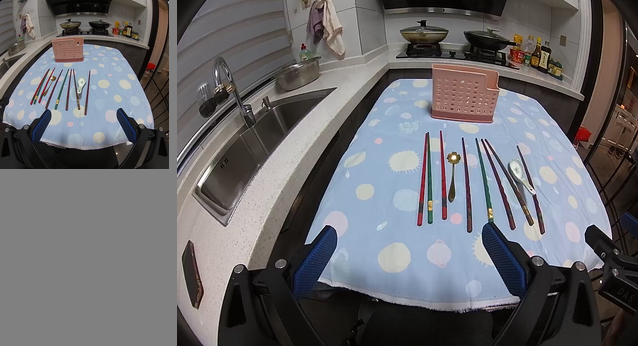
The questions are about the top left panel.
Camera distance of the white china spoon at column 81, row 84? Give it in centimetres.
34.2 centimetres
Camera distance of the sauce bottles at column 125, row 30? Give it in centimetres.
97.2 centimetres
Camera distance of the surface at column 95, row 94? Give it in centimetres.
30.7 centimetres
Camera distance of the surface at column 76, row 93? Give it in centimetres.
31.0 centimetres
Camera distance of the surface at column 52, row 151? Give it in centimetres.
16.4 centimetres
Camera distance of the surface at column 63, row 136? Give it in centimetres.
19.2 centimetres
